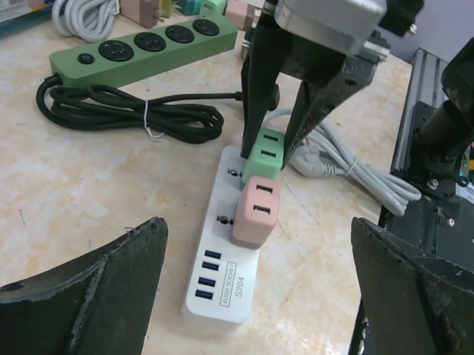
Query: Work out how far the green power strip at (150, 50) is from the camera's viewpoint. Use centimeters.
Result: 38.1 cm
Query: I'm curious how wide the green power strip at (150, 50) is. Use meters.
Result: 0.052 m
